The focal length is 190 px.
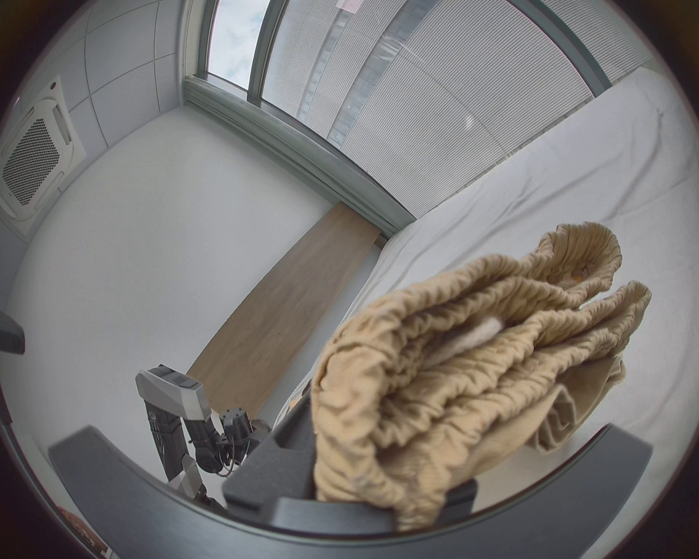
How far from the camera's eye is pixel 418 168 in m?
1.009

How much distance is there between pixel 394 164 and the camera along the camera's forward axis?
107.3 centimetres

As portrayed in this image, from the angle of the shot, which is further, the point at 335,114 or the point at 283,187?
the point at 283,187

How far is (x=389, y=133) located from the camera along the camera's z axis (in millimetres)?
928

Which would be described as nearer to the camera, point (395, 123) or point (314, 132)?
point (395, 123)

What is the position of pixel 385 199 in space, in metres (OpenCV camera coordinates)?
(0.246, -0.534, 1.183)

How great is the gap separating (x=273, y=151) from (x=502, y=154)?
147.1cm

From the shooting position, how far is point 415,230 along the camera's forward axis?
3.402 ft

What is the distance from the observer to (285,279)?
102.7 cm

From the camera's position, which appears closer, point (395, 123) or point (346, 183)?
point (395, 123)

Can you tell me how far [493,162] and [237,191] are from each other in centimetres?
153.7

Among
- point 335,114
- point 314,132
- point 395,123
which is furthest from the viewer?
point 314,132

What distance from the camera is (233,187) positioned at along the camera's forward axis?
108.8cm

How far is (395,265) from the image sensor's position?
91.8 cm

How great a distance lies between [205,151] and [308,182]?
2.833 feet

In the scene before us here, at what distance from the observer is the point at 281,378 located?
85.2 centimetres

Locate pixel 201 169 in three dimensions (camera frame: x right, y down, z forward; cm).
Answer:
(-103.8, -77.8, 100.6)

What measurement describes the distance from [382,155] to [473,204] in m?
0.717

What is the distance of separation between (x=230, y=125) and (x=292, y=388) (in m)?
1.986

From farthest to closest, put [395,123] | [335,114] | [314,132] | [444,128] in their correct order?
1. [314,132]
2. [335,114]
3. [395,123]
4. [444,128]

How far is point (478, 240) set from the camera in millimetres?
471

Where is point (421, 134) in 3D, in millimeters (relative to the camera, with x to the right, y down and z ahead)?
(404, -802, 843)

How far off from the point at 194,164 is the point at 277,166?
626 millimetres
